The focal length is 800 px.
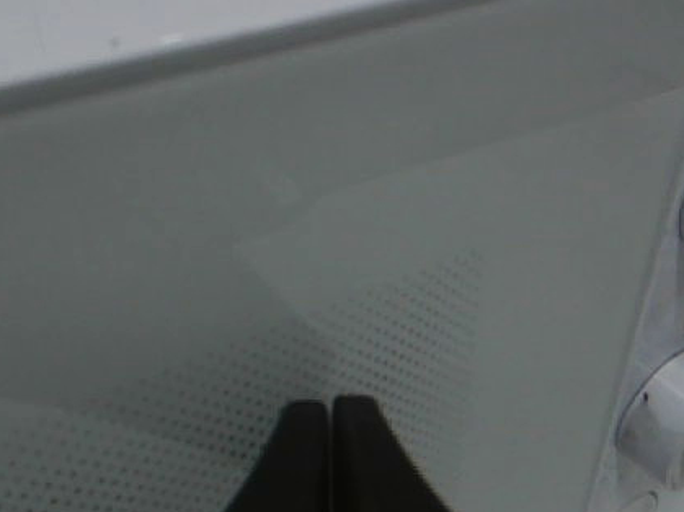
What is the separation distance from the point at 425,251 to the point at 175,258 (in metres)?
0.04

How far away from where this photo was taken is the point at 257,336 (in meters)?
0.12

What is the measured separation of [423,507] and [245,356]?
0.126 ft

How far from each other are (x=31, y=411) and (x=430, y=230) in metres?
0.06

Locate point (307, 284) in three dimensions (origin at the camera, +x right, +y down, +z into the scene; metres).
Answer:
(-0.005, 0.004, 0.116)

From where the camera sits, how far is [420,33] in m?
0.11

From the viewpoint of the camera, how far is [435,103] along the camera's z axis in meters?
0.11

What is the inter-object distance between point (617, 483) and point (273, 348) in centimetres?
22.3

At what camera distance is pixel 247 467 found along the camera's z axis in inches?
5.04

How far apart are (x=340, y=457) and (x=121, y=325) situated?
32mm

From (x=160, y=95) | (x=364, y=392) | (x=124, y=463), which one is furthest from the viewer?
(x=364, y=392)

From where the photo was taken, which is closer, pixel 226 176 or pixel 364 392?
pixel 226 176

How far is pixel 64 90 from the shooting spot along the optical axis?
83 millimetres

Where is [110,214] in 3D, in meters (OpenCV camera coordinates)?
(-0.027, -0.005, 0.093)

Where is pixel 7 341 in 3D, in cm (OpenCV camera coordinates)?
(-3.9, 1.0, 9.3)

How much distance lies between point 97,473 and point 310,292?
3.8 centimetres

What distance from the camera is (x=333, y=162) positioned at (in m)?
0.11

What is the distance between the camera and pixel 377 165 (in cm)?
11.3

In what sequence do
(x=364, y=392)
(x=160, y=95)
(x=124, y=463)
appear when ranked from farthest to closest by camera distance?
(x=364, y=392) > (x=124, y=463) > (x=160, y=95)

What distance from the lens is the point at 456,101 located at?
0.12 m

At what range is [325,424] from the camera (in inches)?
4.21

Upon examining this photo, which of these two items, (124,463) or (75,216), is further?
(124,463)

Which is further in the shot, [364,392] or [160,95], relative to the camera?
[364,392]
